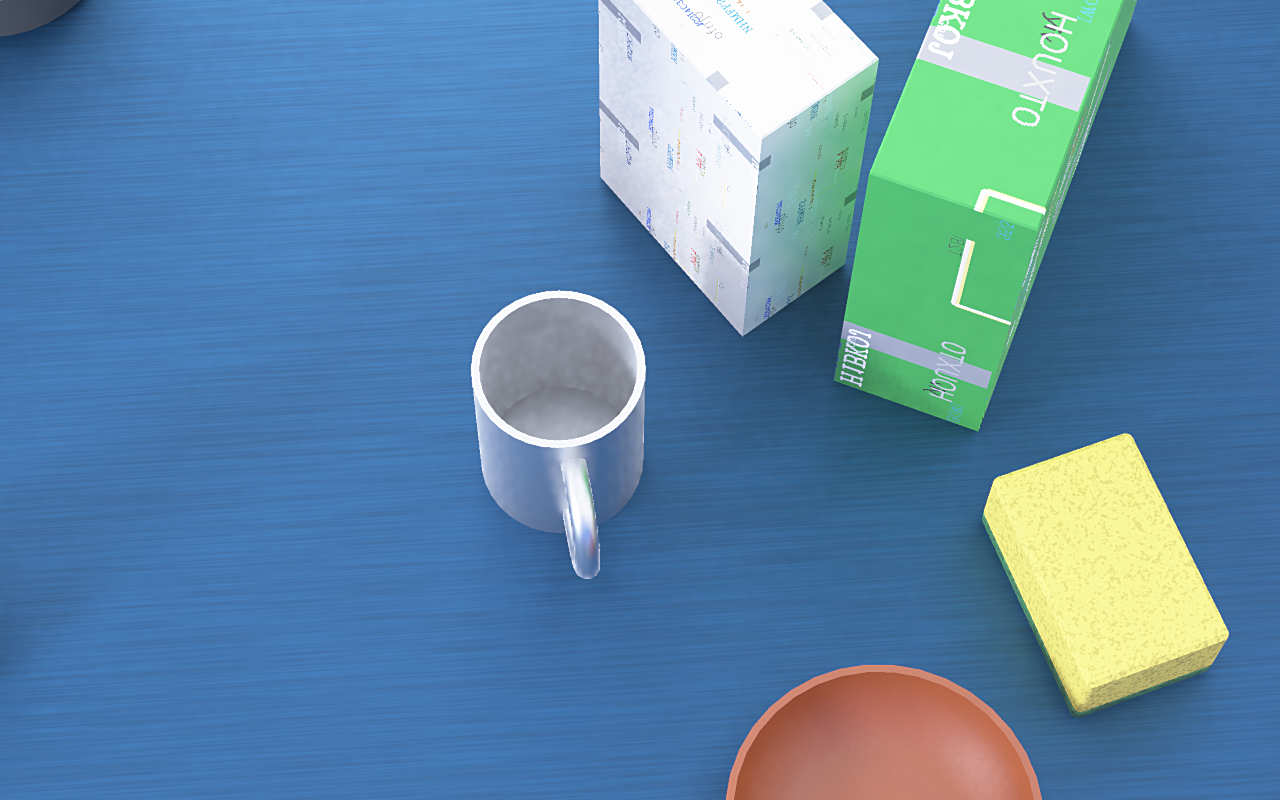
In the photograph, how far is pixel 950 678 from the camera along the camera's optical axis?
1067 millimetres

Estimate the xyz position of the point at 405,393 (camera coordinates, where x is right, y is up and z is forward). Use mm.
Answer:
(-98, 3, 1118)

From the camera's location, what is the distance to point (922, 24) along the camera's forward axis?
47.13 inches

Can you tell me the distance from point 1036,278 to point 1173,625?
0.591ft

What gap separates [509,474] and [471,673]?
8.2 centimetres

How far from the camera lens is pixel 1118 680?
1.03 m

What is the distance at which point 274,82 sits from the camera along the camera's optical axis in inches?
46.51

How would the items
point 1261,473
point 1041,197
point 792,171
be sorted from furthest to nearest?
point 1261,473 > point 792,171 > point 1041,197

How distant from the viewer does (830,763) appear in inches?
41.20

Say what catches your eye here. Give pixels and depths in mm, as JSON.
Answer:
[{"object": "mug", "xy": [557, 395], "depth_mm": 1113}, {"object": "box", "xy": [736, 139], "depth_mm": 1003}]

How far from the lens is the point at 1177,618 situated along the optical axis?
1.04 m

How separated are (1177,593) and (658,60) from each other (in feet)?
0.95

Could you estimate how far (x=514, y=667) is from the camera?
1.07 m

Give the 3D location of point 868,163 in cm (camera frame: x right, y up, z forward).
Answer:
(10.0, 10.3, 116.6)

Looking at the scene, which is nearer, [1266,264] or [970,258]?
[970,258]

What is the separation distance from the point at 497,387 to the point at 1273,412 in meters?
0.33

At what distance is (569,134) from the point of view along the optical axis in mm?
1171

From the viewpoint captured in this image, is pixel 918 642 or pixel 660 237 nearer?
pixel 918 642
